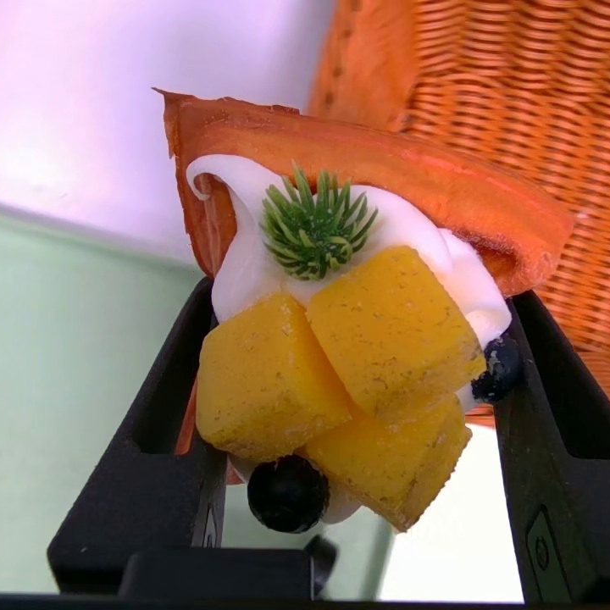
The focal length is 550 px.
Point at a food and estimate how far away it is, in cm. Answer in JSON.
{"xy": [368, 238], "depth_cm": 9.2}
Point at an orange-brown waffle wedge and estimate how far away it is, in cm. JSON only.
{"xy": [500, 213], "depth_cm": 10.4}
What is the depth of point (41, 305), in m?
0.288
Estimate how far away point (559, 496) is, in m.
0.078
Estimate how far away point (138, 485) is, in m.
0.079
